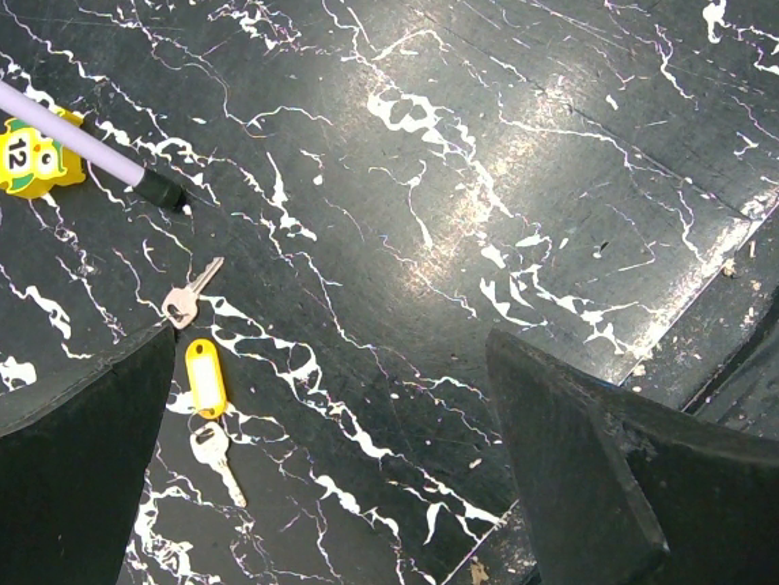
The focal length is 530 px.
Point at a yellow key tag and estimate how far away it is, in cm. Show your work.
Pixel: (204, 376)
Opposite edges: (197, 339), (213, 420)
Size in pixels = sqrt((213 - 197)^2 + (420 - 339)^2) = 83 px
Actual size ≈ 5.0 cm
Depth = focal length * actual size / size in pixels = 530 * 5.0 / 83 = 31.9 cm
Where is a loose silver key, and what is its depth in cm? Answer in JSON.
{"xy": [193, 291], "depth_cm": 33.8}
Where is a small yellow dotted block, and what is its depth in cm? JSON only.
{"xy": [33, 161], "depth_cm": 36.6}
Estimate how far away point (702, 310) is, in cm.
26.3
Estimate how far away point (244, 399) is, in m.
0.32
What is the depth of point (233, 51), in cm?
34.7
